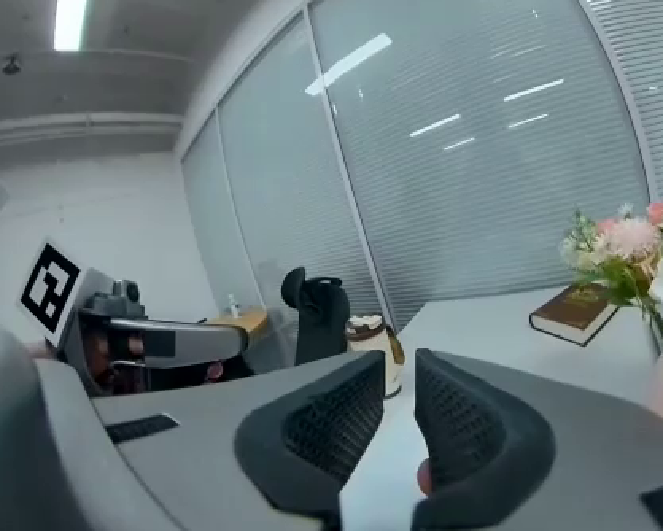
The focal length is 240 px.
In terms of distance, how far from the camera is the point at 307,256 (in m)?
1.421

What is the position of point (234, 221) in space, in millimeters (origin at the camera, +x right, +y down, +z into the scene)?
(-780, -329, 1923)

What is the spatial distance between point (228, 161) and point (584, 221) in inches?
82.94

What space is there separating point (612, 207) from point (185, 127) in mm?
3458

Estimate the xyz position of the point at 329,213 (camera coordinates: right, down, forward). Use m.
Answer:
(-0.013, -0.259, 1.215)

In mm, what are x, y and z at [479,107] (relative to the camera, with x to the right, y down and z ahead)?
(493, -555, 621)

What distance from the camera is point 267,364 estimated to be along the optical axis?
2.329 metres

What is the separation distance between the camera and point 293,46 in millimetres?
1097

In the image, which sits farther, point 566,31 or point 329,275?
point 329,275

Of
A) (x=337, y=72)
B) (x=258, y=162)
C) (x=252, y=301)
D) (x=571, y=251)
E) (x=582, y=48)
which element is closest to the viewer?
(x=571, y=251)

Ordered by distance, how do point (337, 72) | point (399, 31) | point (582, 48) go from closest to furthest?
point (582, 48) < point (399, 31) < point (337, 72)

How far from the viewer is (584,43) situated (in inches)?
11.45

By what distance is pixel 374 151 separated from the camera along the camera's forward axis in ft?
3.141

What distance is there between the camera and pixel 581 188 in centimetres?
47.6

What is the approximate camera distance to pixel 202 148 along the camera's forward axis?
2.104m

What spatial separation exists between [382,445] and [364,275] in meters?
0.837

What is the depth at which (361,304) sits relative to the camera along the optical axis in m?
1.248

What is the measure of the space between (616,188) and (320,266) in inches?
53.99

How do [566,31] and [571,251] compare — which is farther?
[566,31]

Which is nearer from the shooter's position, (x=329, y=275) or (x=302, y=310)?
(x=302, y=310)

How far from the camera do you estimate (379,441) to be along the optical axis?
40.7 cm

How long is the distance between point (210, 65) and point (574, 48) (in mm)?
2667

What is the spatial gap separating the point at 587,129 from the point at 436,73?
58.9cm
